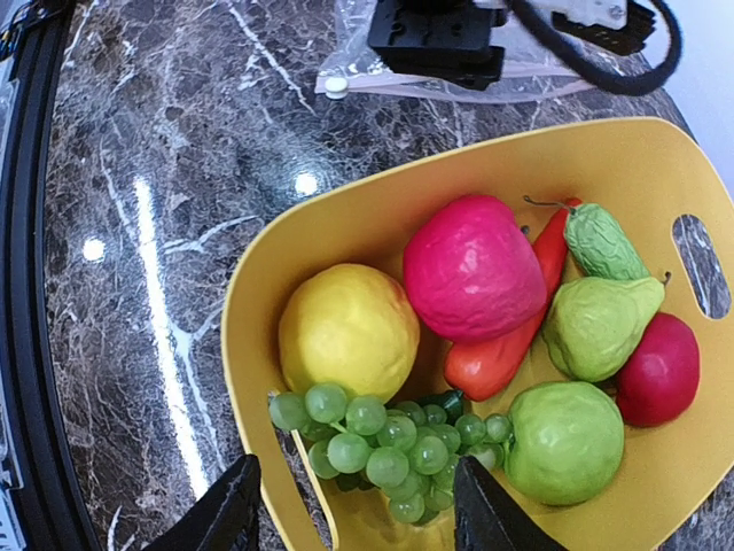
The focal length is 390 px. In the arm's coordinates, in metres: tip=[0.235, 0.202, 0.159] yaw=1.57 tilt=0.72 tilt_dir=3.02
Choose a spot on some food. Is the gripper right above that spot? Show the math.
Food: pixel (473, 276)
Where the gripper would land: (341, 439)
Offset right in the image ≈ 0.057 m
Offset up in the image ≈ 0.070 m
Image right, in the arm's axes = (cos(yaw), sin(yaw)) = (cos(1.57), sin(1.57)) = (0.001, 1.000)
Image up, in the arm's axes = (-sin(yaw), cos(yaw)) = (-1.000, 0.001)
Move = offset right * image right + offset up * image up = 0.057 * (0.001, 1.000) + 0.070 * (-1.000, 0.001) = (-0.070, 0.057) m
Goal = tip + move = (0.235, 0.202) + (-0.070, 0.057) = (0.165, 0.259) m
Length of the move = sqrt((-0.070)^2 + 0.057^2) = 0.090 m
Lined up (within 0.02 m)? 0.090 >= 0.02, so no
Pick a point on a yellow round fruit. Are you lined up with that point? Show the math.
Yellow round fruit: pixel (350, 330)
Where the gripper would land: (341, 439)
Offset right in the image ≈ 0.004 m
Offset up in the image ≈ 0.048 m
Image right, in the arm's axes = (cos(yaw), sin(yaw)) = (cos(1.57), sin(1.57)) = (0.001, 1.000)
Image up, in the arm's axes = (-sin(yaw), cos(yaw)) = (-1.000, 0.001)
Move = offset right * image right + offset up * image up = 0.004 * (0.001, 1.000) + 0.048 * (-1.000, 0.001) = (-0.048, 0.004) m
Goal = tip + move = (0.235, 0.202) + (-0.048, 0.004) = (0.187, 0.206) m
Length of the move = sqrt((-0.048)^2 + 0.004^2) = 0.048 m
Lined up (within 0.02 m)? 0.048 >= 0.02, so no
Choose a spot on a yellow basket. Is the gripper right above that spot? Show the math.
Yellow basket: pixel (638, 167)
Where the gripper would land: (341, 439)
Offset right in the image ≈ 0.204 m
Offset up in the image ≈ 0.156 m
Image right, in the arm's axes = (cos(yaw), sin(yaw)) = (cos(1.57), sin(1.57)) = (0.001, 1.000)
Image up, in the arm's axes = (-sin(yaw), cos(yaw)) = (-1.000, 0.001)
Move = offset right * image right + offset up * image up = 0.204 * (0.001, 1.000) + 0.156 * (-1.000, 0.001) = (-0.156, 0.204) m
Goal = tip + move = (0.235, 0.202) + (-0.156, 0.204) = (0.079, 0.406) m
Length of the move = sqrt((-0.156)^2 + 0.204^2) = 0.257 m
Lined up (within 0.02 m)? 0.257 >= 0.02, so no
